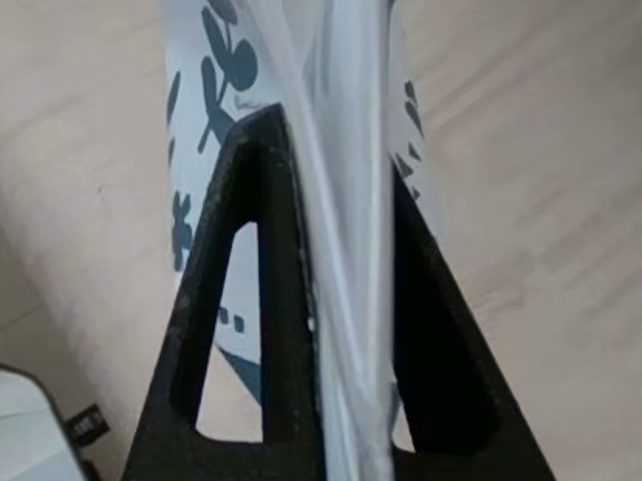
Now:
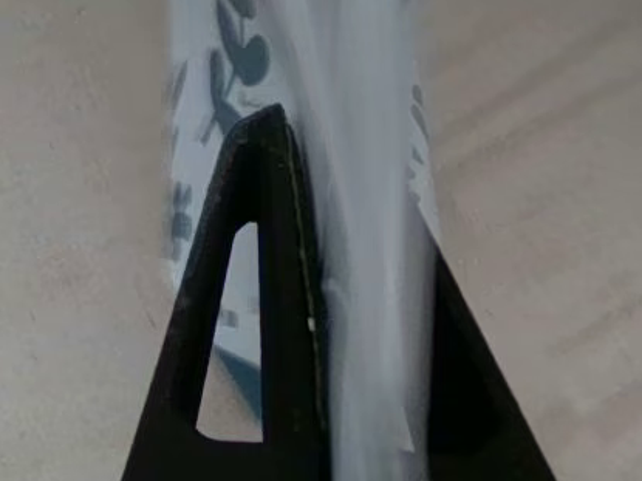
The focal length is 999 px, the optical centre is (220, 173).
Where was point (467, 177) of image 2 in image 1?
[453, 132]
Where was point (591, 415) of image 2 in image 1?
[541, 253]
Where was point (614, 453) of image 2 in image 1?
[557, 272]
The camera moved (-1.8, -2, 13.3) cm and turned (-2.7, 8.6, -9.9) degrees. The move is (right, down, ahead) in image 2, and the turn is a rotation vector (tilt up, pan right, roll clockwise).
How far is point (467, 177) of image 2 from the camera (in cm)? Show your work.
Match in image 1: (453, 132)
Lens distortion: small
Corrected for the turn = (453, 132) rotated by (2.7, -8.6, 9.9) degrees = (308, 113)
Shift in x = 308 - 467 = -159 px
Pixels from centre = 308 - 220 = 88 px
Depth = (focal length * move right - pixels from centre * move ahead) / shift = (999 * (-1.8) - 88 * 13.3) / (-159) = (-1798.2 - 1170.4) / (-159) = -2968.6 / (-159) = 18.7 cm
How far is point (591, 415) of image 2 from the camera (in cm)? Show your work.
Match in image 1: (541, 253)
Lens distortion: small
Corrected for the turn = (541, 253) rotated by (2.7, -8.6, 9.9) degrees = (368, 243)
Shift in x = 368 - 591 = -223 px
Pixels from centre = 368 - 220 = 148 px
Depth = (focal length * move right - pixels from centre * move ahead) / shift = (999 * (-1.8) - 148 * 13.3) / (-223) = (-1798.2 - 1968.4) / (-223) = -3766.6 / (-223) = 16.9 cm
